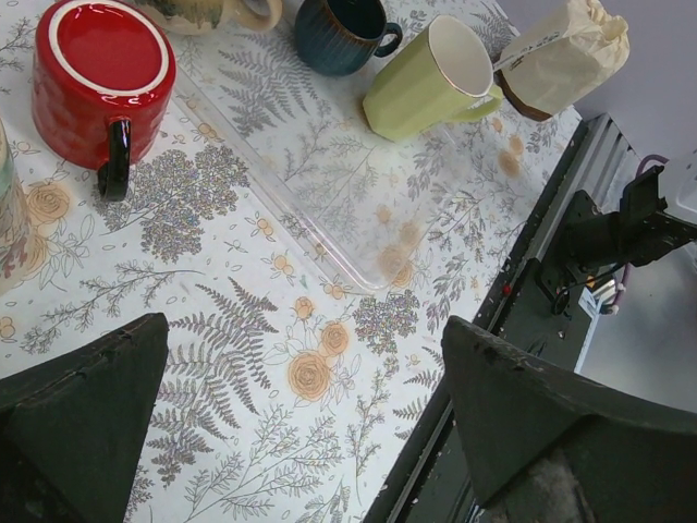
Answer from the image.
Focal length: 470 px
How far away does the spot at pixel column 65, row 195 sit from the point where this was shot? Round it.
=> 32 cm
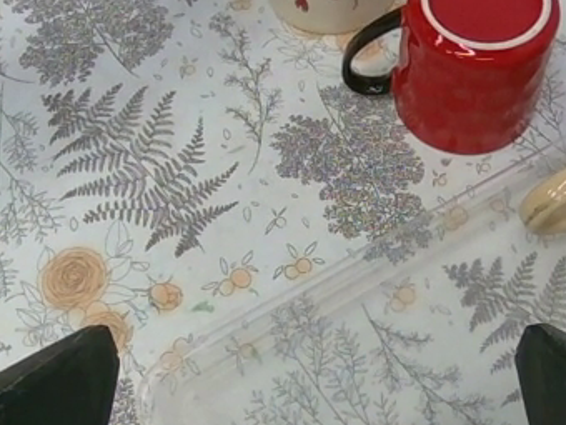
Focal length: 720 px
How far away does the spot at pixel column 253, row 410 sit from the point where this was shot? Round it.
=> 38 cm
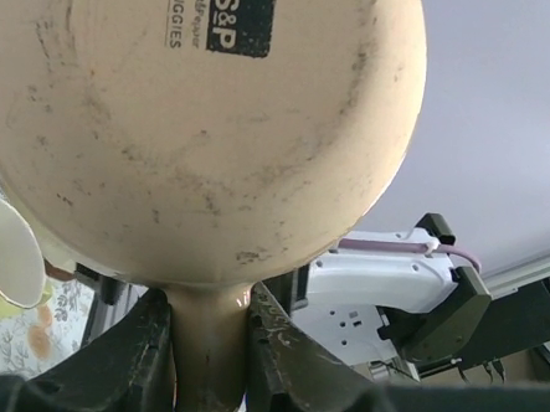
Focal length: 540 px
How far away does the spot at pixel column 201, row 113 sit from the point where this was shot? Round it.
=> 8 cm
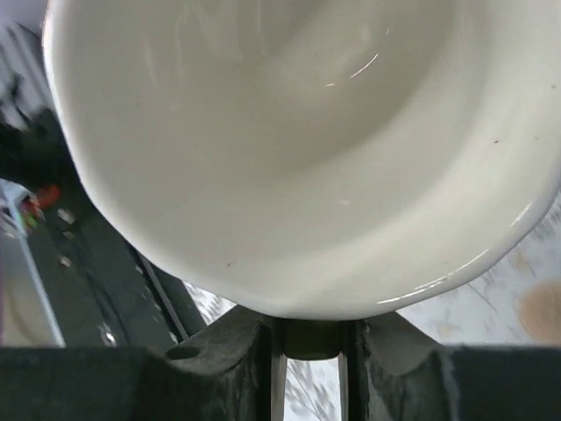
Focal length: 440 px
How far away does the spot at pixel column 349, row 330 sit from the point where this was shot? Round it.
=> 10 cm
